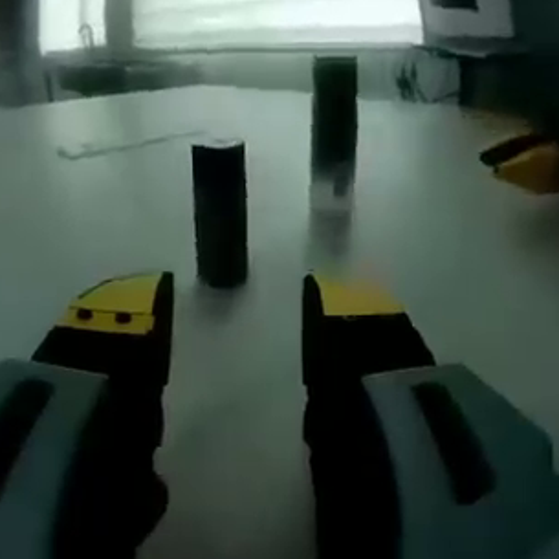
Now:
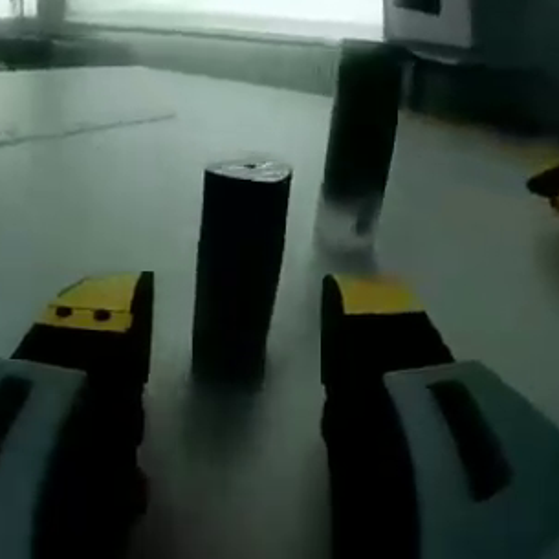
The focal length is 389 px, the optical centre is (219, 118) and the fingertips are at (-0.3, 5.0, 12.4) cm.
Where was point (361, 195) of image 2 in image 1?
[335, 166]
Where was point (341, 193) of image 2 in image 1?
[321, 170]
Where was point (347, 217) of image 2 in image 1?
[326, 184]
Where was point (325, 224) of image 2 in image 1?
[313, 196]
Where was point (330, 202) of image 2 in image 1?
[316, 177]
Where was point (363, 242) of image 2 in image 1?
[341, 207]
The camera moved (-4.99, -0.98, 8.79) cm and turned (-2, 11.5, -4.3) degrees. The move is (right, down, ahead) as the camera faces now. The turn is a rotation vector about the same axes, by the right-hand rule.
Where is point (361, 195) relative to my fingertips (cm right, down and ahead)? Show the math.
Match in image 1: (335, 166)
Lens distortion: small
Without the rotation = (335, 166) rotated by (2, -11.5, 4.3) degrees = (250, 156)
Parallax in x = 250 - 361 = -111 px
Pixels from centre = 250 - 219 = 31 px
Depth = (focal length * move right - pixels from centre * move ahead) / parallax = (389 * (-4.99) - 31 * 8.79) / (-111) = (-1941.11 - 272.49) / (-111) = -2213.6 / (-111) = 19.9 cm
Right of the camera: about 7.8 cm
Down from the camera: about 4.2 cm
From the fingertips = (right, down, depth) - fingertips = (7.8, 4.2, 19.9) - (-0.3, 5.0, 12.4) = (8.1, -0.8, 7.5) cm
Is that point where the fingertips would close? no
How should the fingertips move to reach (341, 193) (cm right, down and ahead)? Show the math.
Match in image 1: (321, 170)
Lens distortion: small
Without the rotation = (321, 170) rotated by (2, -11.5, 4.3) degrees = (237, 159)
Parallax in x = 237 - 341 = -104 px
Pixels from centre = 237 - 219 = 18 px
Depth = (focal length * move right - pixels from centre * move ahead) / parallax = (389 * (-4.99) - 18 * 8.79) / (-104) = (-1941.11 - 158.22) / (-104) = -2099.33 / (-104) = 20.2 cm
Right of the camera: about 6.7 cm
Down from the camera: about 4.1 cm
From the fingertips = (right, down, depth) - fingertips = (6.7, 4.1, 20.2) - (-0.3, 5.0, 12.4) = (7.0, -0.9, 7.8) cm
Is that point where the fingertips would close? no
